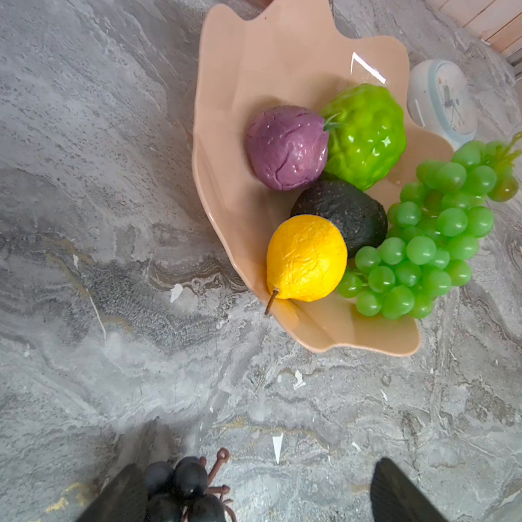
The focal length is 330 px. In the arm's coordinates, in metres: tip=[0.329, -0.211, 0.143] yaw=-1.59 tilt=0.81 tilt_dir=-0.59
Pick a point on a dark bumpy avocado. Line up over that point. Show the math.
Dark bumpy avocado: pixel (333, 200)
Going straight down, the gripper lands at: (148, 416)
Gap right in the image ≈ 0.105 m
Gap up in the image ≈ 0.136 m
Image right, in the arm's axes = (cos(yaw), sin(yaw)) = (cos(-1.59), sin(-1.59)) = (-0.019, -1.000)
Image up, in the arm's axes = (-sin(yaw), cos(yaw)) = (1.000, -0.019)
Move = gap right × image right + gap up × image up = 0.105 × (-0.019, -1.000) + 0.136 × (1.000, -0.019) = (0.134, -0.108) m
Goal = tip + move = (0.329, -0.211) + (0.134, -0.108) = (0.463, -0.319) m
Length of the move = √(0.134² + (-0.108)²) = 0.172 m
Lined up to begin with (within 0.02 m)? 0.172 ≥ 0.02, so no
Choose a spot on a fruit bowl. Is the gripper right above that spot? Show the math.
Fruit bowl: pixel (274, 59)
Going straight down, the gripper lands at: (148, 416)
Gap right in the image ≈ 0.067 m
Gap up in the image ≈ 0.237 m
Image right, in the arm's axes = (cos(yaw), sin(yaw)) = (cos(-1.59), sin(-1.59)) = (-0.019, -1.000)
Image up, in the arm's axes = (-sin(yaw), cos(yaw)) = (1.000, -0.019)
Move = gap right × image right + gap up × image up = 0.067 × (-0.019, -1.000) + 0.237 × (1.000, -0.019) = (0.236, -0.072) m
Goal = tip + move = (0.329, -0.211) + (0.236, -0.072) = (0.565, -0.283) m
Length of the move = √(0.236² + (-0.072)²) = 0.247 m
Lined up (within 0.02 m)? 0.247 ≥ 0.02, so no
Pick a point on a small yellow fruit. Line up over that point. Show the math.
Small yellow fruit: pixel (307, 254)
Going straight down, the gripper lands at: (148, 416)
Gap right in the image ≈ 0.069 m
Gap up in the image ≈ 0.089 m
Image right, in the arm's axes = (cos(yaw), sin(yaw)) = (cos(-1.59), sin(-1.59)) = (-0.019, -1.000)
Image up, in the arm's axes = (-sin(yaw), cos(yaw)) = (1.000, -0.019)
Move = gap right × image right + gap up × image up = 0.069 × (-0.019, -1.000) + 0.089 × (1.000, -0.019) = (0.088, -0.071) m
Goal = tip + move = (0.329, -0.211) + (0.088, -0.071) = (0.417, -0.282) m
Length of the move = √(0.088² + (-0.071)²) = 0.113 m
Lined up to begin with (within 0.02 m)? 0.113 ≥ 0.02, so no
